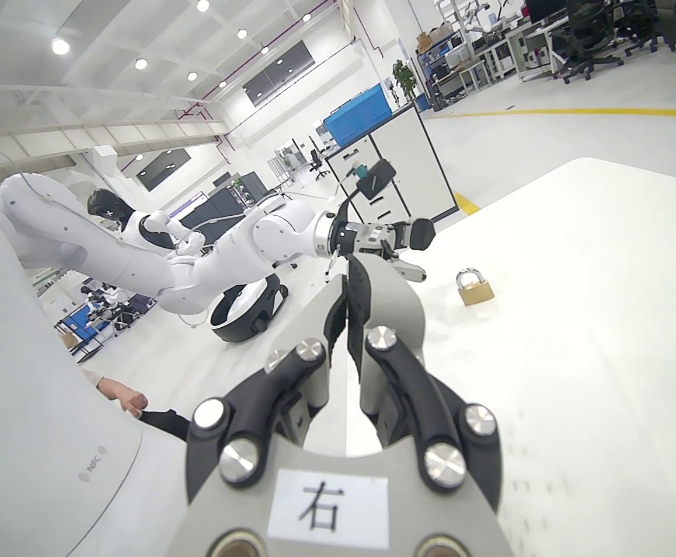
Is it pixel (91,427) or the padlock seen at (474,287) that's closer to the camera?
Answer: pixel (91,427)
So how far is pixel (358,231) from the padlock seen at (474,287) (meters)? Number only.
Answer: 0.19
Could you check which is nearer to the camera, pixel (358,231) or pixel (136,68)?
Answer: pixel (358,231)
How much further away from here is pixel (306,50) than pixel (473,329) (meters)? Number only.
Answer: 5.66
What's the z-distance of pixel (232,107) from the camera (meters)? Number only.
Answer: 6.33
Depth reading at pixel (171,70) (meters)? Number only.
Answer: 5.20
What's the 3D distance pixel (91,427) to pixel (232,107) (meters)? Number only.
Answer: 7.68
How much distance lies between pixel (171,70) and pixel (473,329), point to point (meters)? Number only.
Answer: 7.32
